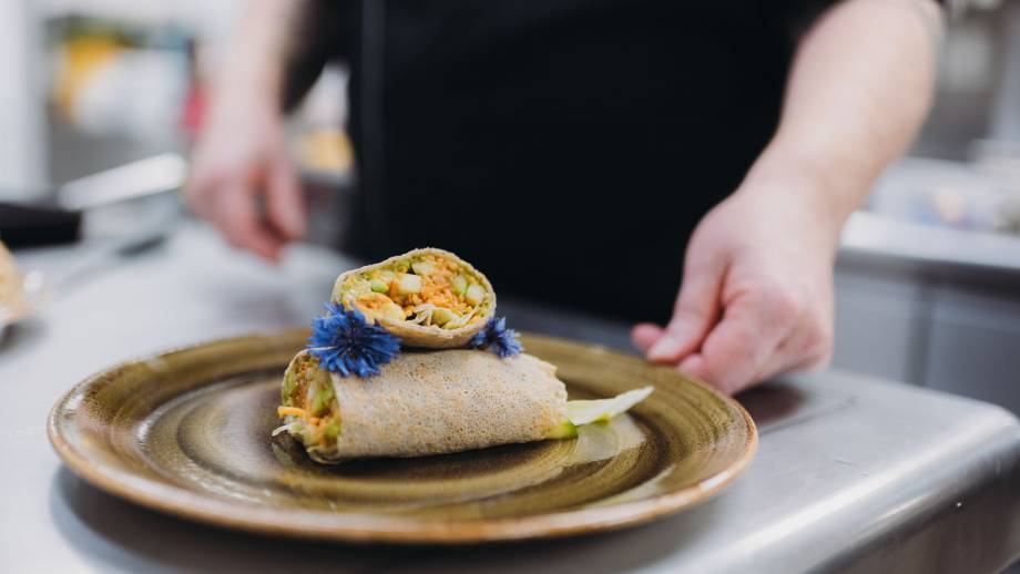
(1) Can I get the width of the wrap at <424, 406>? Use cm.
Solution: roughly 4.1 centimetres
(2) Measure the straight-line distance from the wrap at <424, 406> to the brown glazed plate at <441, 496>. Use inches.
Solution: roughly 2.9 inches
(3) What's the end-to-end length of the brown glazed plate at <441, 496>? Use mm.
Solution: roughly 255 millimetres
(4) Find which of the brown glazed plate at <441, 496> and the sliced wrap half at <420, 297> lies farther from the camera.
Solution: the sliced wrap half
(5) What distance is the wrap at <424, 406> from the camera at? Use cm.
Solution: roughly 56.3 centimetres
